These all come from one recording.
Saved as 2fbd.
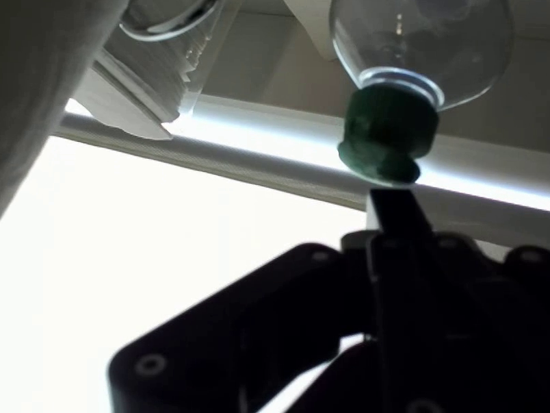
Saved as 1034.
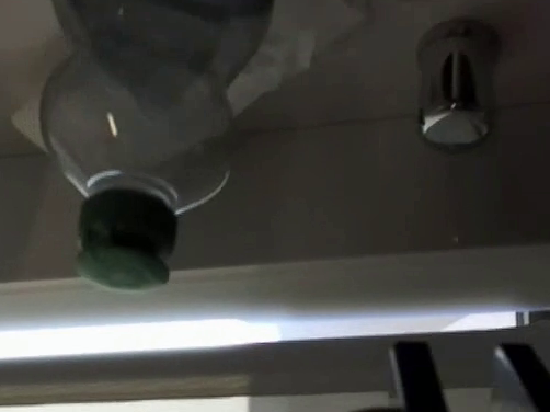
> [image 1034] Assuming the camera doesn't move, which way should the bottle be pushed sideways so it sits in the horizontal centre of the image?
Right
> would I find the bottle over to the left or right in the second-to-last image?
Right
